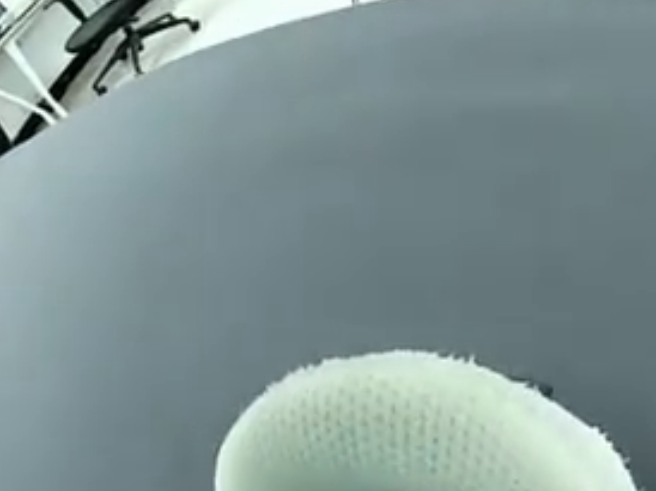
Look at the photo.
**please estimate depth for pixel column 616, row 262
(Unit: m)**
It's roughly 0.157 metres from the lens.

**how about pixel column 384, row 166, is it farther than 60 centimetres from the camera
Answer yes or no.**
no

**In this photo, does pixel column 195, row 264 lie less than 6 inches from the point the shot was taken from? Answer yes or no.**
no

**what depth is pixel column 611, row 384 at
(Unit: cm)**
I'd estimate 13.4 centimetres.

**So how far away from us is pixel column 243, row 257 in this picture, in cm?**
Maybe 23.0 centimetres.

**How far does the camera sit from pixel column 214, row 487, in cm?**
About 17.1 centimetres from the camera.

